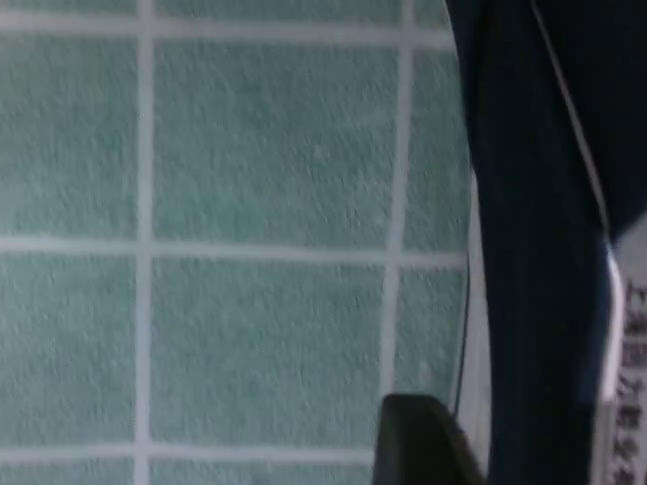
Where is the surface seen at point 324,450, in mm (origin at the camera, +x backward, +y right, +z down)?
(-182, 0, 42)

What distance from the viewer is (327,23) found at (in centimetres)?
16.9

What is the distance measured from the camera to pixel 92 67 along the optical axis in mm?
163

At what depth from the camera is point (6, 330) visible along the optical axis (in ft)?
0.55

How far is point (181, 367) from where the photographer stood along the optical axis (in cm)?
17.5

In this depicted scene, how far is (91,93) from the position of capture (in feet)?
0.54

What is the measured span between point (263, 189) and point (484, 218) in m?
0.04

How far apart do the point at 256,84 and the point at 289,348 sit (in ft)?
0.17

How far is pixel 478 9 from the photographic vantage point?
166 millimetres

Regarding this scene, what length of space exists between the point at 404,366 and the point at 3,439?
0.08 metres

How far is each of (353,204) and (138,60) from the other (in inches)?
1.93

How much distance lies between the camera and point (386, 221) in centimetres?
17.7

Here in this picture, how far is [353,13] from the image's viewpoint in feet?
0.56

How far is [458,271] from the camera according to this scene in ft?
0.59

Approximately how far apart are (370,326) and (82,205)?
6.1cm

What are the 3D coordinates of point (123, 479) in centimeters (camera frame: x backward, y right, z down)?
(-17.7, -4.0, 4.7)

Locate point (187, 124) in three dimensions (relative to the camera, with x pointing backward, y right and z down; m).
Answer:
(-0.168, -0.025, -0.022)

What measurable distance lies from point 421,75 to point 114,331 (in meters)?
0.08
